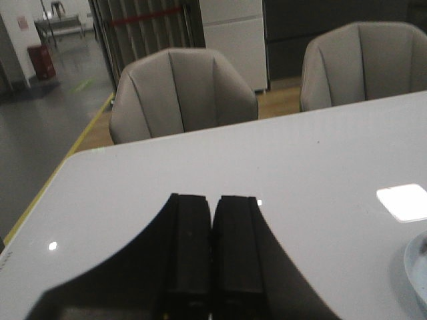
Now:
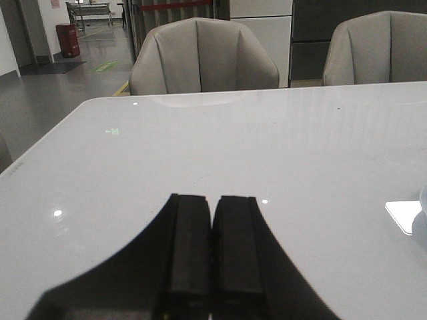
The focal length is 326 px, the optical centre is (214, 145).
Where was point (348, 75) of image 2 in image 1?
[324, 92]
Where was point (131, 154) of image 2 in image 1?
[121, 225]
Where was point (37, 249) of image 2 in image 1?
out of view
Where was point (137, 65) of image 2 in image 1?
[115, 108]
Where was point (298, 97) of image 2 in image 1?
[278, 128]
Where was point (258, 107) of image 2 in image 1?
[241, 146]
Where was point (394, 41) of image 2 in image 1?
[365, 53]
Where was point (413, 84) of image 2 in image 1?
[388, 99]
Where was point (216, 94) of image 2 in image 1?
[198, 133]
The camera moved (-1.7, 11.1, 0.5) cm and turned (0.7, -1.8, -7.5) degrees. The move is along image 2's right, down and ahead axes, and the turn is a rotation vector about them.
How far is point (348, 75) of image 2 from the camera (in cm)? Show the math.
Match in image 1: (324, 92)
Lens distortion: small
Without the rotation = (324, 92) rotated by (-0.7, 1.8, 7.5) degrees = (341, 111)
Disparity in y = 111 - 75 = 36 px
Pixels from centre = 111 - 145 = -34 px
Depth = (focal length * move down - pixels from centre * move ahead) / disparity = (326 * 11.1 - (-34) * 0.5) / 36 = (3618.6 - (-17)) / 36 = 3635.6 / 36 = 101.0 cm
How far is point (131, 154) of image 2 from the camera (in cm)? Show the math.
Match in image 1: (121, 225)
Lens distortion: small
Without the rotation = (121, 225) rotated by (-0.7, 1.8, 7.5) degrees = (122, 216)
Disparity in y = 216 - 154 = 62 px
Pixels from centre = 216 - 145 = 71 px
Depth = (focal length * move down - pixels from centre * move ahead) / disparity = (326 * 11.1 - 71 * 0.5) / 62 = (3618.6 - 35.5) / 62 = 3583.1 / 62 = 57.8 cm
